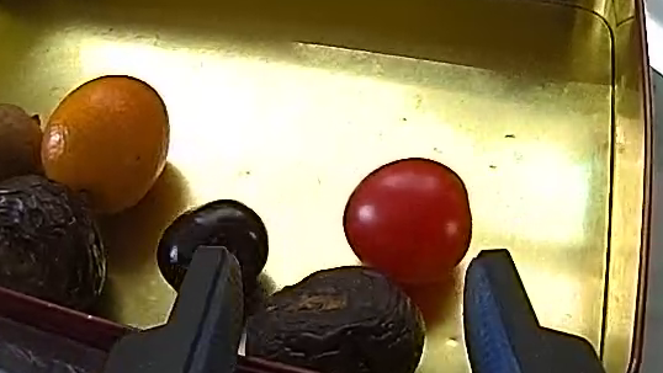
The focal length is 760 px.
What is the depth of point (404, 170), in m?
0.180
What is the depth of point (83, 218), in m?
0.176
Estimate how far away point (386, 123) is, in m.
0.229
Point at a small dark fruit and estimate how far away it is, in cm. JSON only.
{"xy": [344, 320], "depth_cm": 14.8}
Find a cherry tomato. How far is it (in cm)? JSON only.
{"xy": [406, 220], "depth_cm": 17.3}
